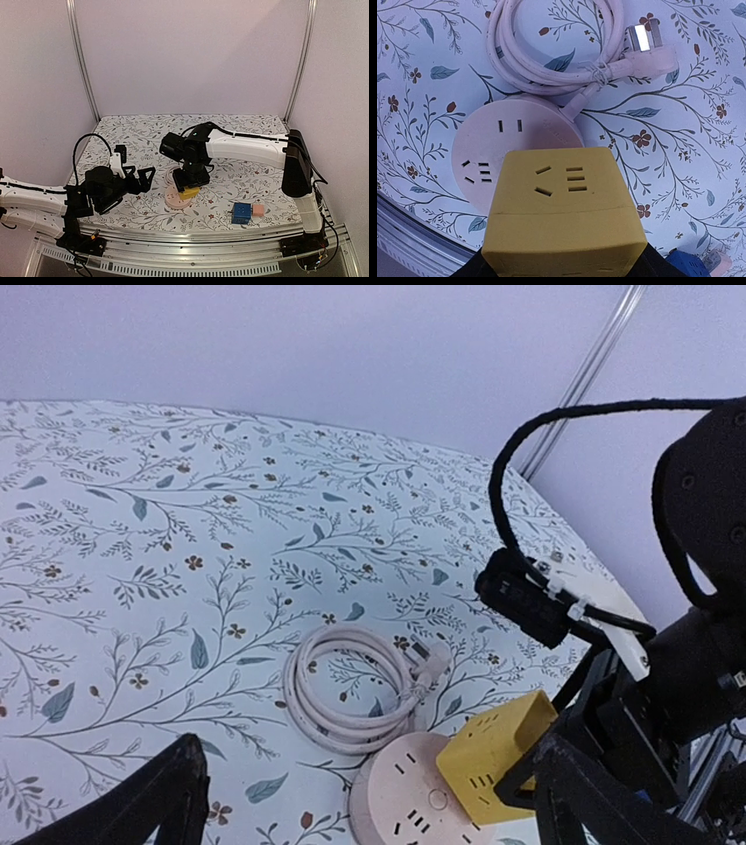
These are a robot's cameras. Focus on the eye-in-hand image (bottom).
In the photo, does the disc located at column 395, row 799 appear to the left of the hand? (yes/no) No.
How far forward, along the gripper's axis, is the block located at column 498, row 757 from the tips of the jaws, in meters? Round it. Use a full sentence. Measured along the approach axis, the fingertips are short of the block located at column 498, row 757 by 0.06 m.
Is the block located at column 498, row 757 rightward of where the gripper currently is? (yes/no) Yes.
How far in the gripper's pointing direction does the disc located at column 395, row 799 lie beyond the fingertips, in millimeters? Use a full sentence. The gripper's remaining advance to be level with the disc located at column 395, row 799 is 68 mm.
